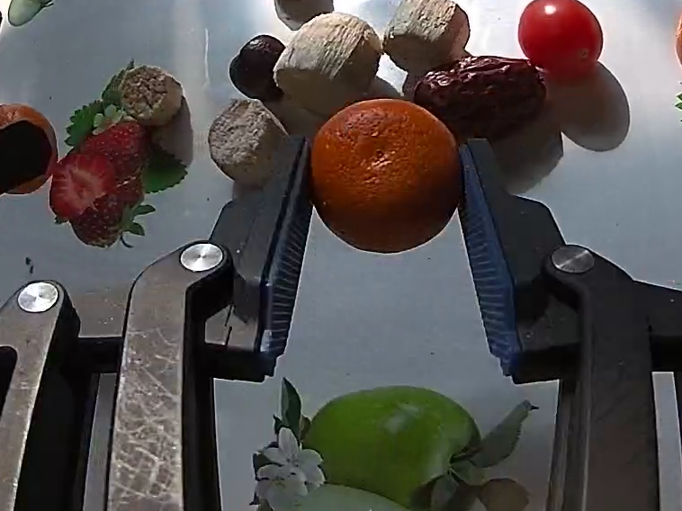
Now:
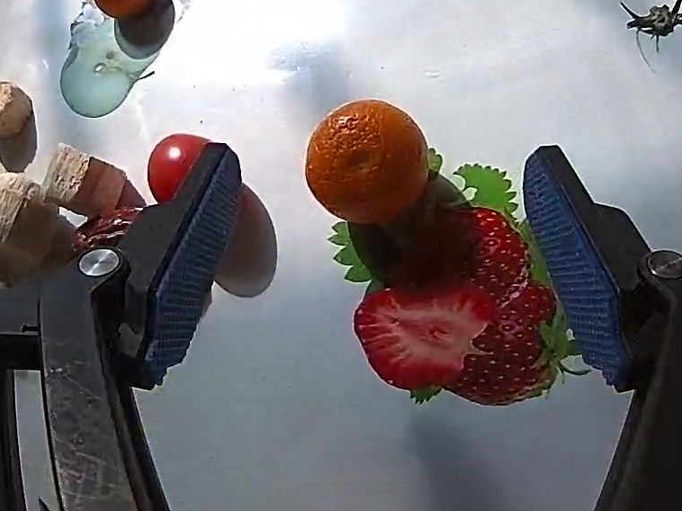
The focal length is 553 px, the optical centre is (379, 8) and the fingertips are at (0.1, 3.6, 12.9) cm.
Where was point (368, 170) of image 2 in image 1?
out of view
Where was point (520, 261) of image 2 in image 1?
out of view
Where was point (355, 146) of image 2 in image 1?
out of view
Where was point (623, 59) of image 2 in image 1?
out of view
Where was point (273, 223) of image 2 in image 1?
[623, 89]
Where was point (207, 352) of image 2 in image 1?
[559, 200]
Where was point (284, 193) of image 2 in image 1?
[626, 68]
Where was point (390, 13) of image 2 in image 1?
out of view
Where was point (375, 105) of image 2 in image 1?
out of view
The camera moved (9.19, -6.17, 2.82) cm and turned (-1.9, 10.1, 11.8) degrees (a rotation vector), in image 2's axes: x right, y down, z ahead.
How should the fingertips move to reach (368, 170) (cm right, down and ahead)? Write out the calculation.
Match in image 1: out of view, so can't triangulate
Depth by eye ≈ 14.3 cm
Right of the camera = (x - centre x) * depth / focal length = (368 - 379) * 14.3 / 553 = -0.3 cm
Down from the camera = (y - centre y) * depth / focal length = (170 - 8) * 14.3 / 553 = 4.2 cm
From the fingertips = (right, down, depth) - fingertips = (-0.3, 4.2, 14.3) - (0.1, 3.6, 12.9) = (-0.4, 0.6, 1.4) cm
Would closing now pinch that exact spot? maybe
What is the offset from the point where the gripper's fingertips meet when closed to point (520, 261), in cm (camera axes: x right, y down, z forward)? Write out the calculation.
Match in image 1: out of view, so can't triangulate
Depth by eye ≈ 14.2 cm
Right of the camera ≈ 4.0 cm
Down from the camera ≈ 7.2 cm
From the fingertips = (right, down, depth) - fingertips = (4.0, 7.2, 14.2) - (0.1, 3.6, 12.9) = (3.9, 3.6, 1.3) cm
Would closing now pinch that exact spot? no
